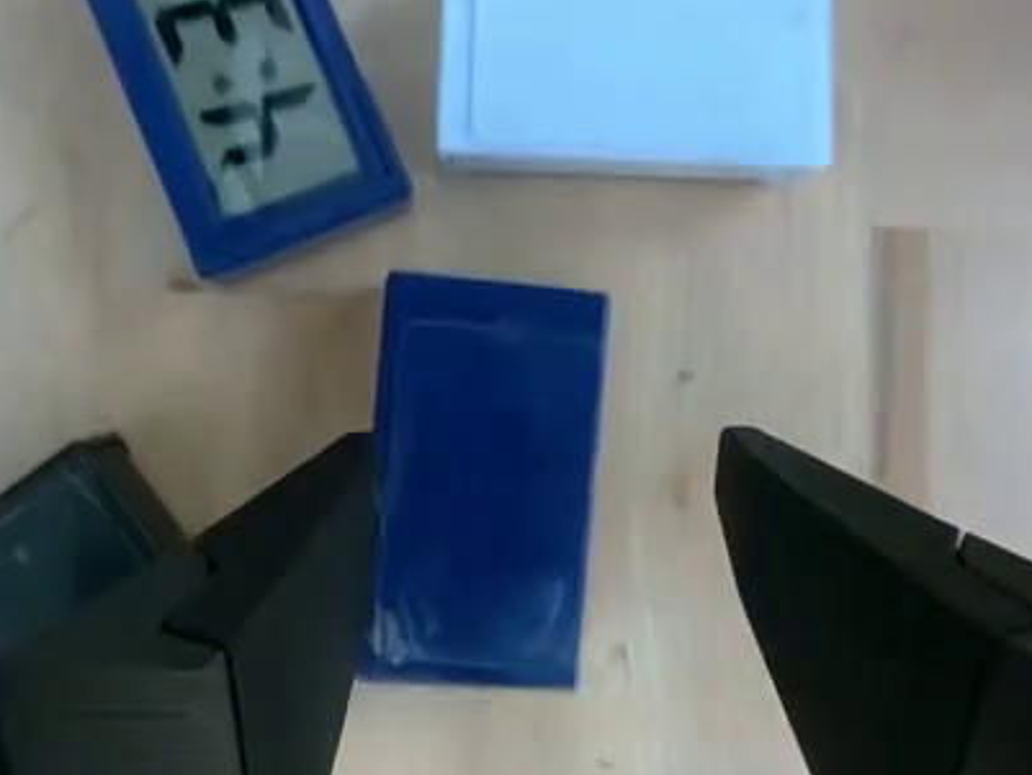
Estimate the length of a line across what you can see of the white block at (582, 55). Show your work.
Physical span ≈ 6.2 cm
Edges: (442, 50), (833, 65)
Span in pixels = √((833 − 442)² + (65 − 50)²) = 391 px
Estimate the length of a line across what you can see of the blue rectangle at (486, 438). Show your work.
Physical span ≈ 6.0 cm
Edges: (466, 680), (499, 285)
Span in pixels = √((499 − 466)² + (680 − 285)²) = 396 px
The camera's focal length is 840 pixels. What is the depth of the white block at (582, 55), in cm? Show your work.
Depth = focal length × physical span / span in pixels = 840 × 6.2 / 391 = 13.3 cm
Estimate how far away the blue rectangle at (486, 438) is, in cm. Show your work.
Depth = focal length × physical span / span in pixels = 840 × 6.0 / 396 = 12.7 cm
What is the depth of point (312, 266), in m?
0.141
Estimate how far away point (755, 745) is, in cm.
14.7
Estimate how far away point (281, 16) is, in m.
0.128
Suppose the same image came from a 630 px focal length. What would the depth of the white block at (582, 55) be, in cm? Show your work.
Depth = focal length × physical span / span in pixels = 630 × 6.2 / 391 = 10.0 cm
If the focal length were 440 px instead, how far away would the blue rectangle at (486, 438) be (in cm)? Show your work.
Depth = focal length × physical span / span in pixels = 440 × 6.0 / 396 = 6.7 cm
